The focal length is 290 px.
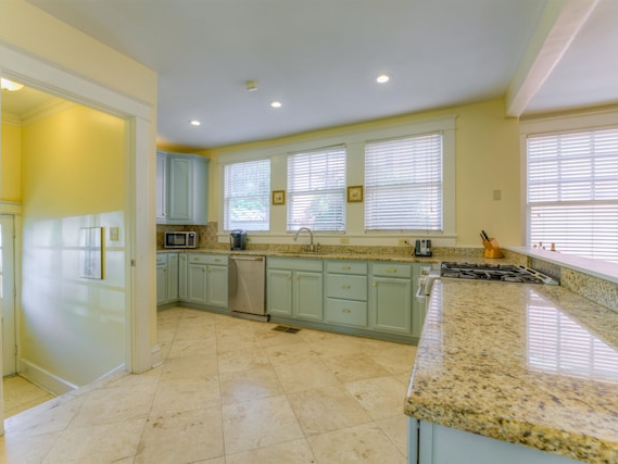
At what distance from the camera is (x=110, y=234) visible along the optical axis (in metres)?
2.57

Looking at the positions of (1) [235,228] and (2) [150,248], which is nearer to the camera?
(2) [150,248]

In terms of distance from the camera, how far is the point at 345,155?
12.9 ft

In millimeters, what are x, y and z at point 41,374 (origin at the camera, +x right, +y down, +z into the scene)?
(-2897, 1542, 3100)

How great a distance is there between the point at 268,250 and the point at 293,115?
6.30ft

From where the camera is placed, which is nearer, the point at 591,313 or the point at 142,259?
the point at 591,313

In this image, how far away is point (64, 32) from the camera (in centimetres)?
191

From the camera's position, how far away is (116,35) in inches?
80.6

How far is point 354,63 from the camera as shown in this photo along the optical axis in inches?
96.8

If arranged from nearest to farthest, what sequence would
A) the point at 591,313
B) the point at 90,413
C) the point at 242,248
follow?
the point at 591,313 → the point at 90,413 → the point at 242,248

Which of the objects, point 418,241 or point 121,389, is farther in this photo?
point 418,241

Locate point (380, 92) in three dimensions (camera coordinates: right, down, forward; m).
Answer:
(0.72, -1.40, 2.98)

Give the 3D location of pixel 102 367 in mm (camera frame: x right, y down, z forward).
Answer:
(-1874, 1231, 2610)

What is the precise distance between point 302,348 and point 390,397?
109 cm

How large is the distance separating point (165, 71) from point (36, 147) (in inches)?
80.1

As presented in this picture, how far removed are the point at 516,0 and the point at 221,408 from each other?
10.3ft

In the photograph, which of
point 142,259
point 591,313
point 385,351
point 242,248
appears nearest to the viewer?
point 591,313

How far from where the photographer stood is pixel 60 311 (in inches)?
117

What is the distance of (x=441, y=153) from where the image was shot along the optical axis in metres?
3.45

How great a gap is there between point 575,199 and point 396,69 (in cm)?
252

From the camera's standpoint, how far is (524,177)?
339 centimetres

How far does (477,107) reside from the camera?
3.29m

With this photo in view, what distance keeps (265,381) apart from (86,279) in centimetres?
198
